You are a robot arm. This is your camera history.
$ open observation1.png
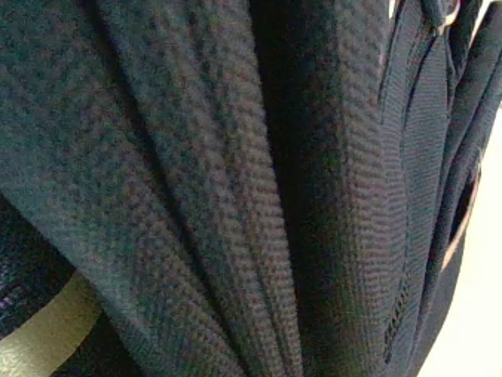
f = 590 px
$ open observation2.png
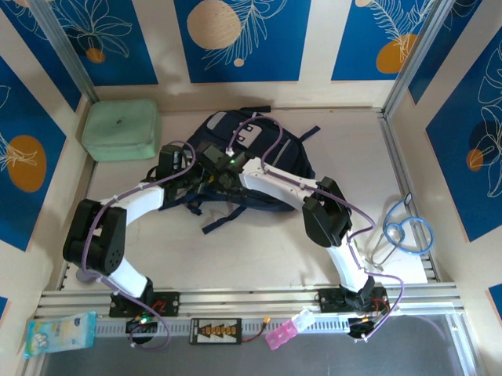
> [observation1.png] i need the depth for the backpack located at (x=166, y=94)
Around 53 millimeters
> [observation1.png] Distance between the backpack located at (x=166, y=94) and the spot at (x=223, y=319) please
Around 29 millimeters
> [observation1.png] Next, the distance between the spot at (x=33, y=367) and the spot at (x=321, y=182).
Around 53 millimeters
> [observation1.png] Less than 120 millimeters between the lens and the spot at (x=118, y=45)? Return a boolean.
True
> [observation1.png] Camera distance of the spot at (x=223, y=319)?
Around 69 millimeters
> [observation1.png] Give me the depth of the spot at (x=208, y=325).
Around 67 millimeters
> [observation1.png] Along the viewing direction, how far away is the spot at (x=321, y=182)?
Around 71 millimeters
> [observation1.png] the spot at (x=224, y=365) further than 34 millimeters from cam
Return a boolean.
True
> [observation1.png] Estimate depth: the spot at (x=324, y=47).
Around 60 millimeters
